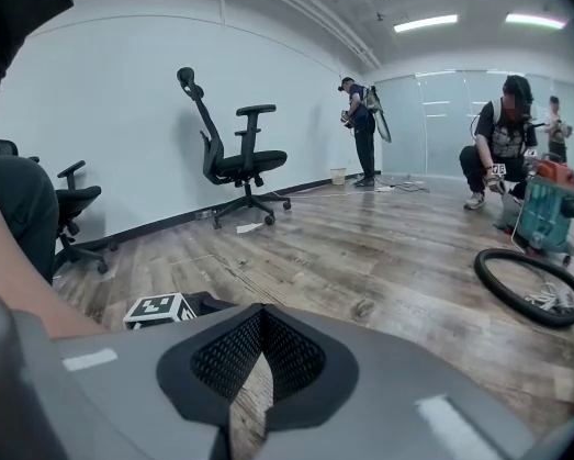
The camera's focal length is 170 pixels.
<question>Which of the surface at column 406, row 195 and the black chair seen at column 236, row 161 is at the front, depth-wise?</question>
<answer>the black chair seen at column 236, row 161</answer>
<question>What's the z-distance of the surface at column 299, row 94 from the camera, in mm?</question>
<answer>1933 mm</answer>
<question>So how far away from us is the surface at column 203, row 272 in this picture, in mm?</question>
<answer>590 mm</answer>
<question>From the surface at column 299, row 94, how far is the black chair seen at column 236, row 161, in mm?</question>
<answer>1839 mm</answer>
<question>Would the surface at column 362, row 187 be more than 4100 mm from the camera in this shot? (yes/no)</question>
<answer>no</answer>
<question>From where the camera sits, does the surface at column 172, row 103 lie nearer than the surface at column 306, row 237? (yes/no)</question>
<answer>no</answer>
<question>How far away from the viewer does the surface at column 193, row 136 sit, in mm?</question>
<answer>1211 mm</answer>
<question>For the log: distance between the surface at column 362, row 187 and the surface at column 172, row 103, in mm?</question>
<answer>2305 mm</answer>
